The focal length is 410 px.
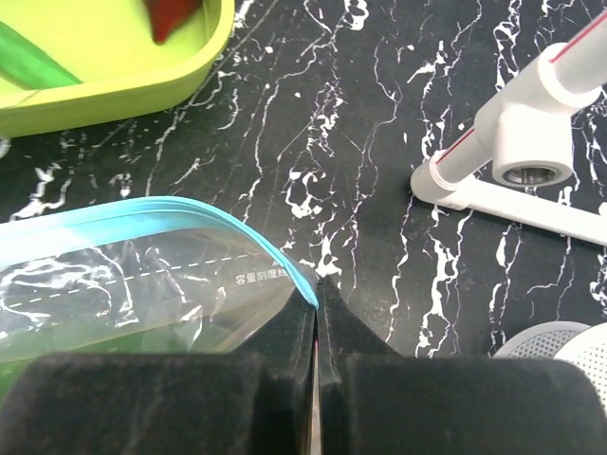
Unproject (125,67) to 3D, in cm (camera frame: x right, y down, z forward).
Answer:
(-14.2, -12.8, 33.6)

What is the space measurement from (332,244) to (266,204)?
6.2 cm

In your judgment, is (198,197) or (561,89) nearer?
(561,89)

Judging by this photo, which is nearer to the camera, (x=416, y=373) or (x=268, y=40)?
(x=416, y=373)

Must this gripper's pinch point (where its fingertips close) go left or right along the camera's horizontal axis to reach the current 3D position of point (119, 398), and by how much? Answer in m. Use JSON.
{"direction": "left", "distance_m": 0.019}

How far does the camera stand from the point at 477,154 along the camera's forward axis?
0.854 feet

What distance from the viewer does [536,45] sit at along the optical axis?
1.375ft

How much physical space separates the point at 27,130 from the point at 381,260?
27.8cm

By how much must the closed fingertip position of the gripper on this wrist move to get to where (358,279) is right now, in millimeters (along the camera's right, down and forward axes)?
(40, 21, 182)

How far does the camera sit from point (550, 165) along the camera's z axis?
20.0cm

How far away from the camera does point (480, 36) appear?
1.341 ft

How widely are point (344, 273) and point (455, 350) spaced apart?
11.2 cm

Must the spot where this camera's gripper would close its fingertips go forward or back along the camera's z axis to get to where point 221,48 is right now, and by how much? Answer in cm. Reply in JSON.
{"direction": "forward", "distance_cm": 12.0}

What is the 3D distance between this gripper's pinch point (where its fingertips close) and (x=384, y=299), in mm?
195

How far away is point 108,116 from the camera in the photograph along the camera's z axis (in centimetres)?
30.2

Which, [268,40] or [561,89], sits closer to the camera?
[561,89]

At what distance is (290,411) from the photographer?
1.94 inches

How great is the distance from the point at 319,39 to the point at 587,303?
34.4cm

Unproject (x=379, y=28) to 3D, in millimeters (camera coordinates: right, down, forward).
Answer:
(73, -189, 390)

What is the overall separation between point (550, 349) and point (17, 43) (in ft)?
1.500

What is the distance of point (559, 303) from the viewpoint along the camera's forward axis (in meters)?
0.355

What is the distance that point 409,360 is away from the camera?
0.034 m

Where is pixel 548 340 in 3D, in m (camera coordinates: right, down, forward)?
(0.201, 0.093, 0.325)

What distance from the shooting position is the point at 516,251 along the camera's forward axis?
1.182 ft

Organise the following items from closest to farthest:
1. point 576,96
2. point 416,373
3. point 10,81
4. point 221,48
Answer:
point 416,373 < point 576,96 < point 221,48 < point 10,81

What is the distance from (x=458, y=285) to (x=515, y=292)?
5.5 cm

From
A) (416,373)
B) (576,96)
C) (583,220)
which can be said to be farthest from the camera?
(583,220)
